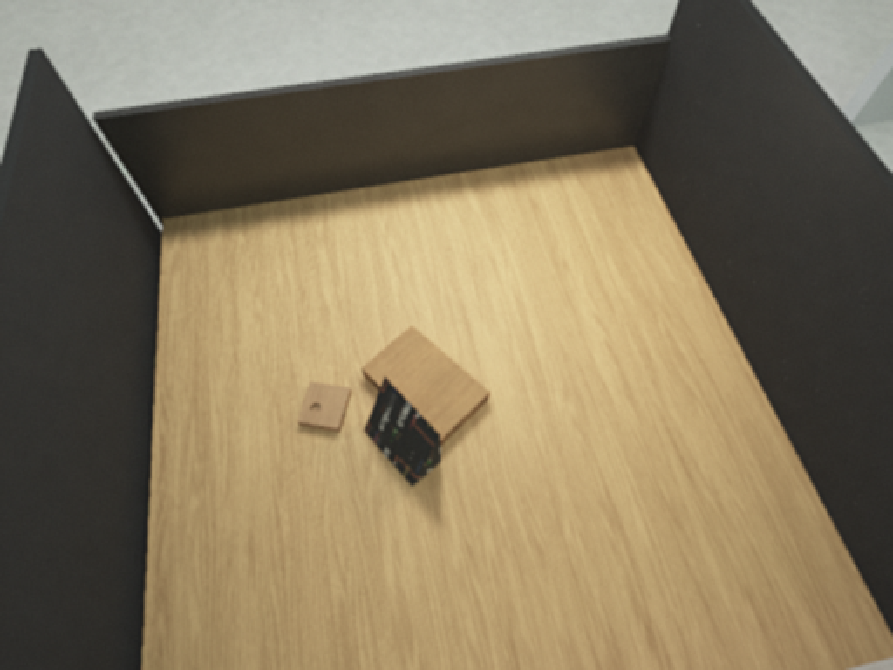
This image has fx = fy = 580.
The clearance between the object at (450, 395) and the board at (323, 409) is 1.4 inches.
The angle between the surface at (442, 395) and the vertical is 90 degrees.
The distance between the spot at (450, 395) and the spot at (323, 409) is 8.8 inches.
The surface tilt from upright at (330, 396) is 89 degrees.
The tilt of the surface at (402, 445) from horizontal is 63 degrees.
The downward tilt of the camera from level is 60 degrees.
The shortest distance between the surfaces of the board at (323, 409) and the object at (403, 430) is 1.5 inches.
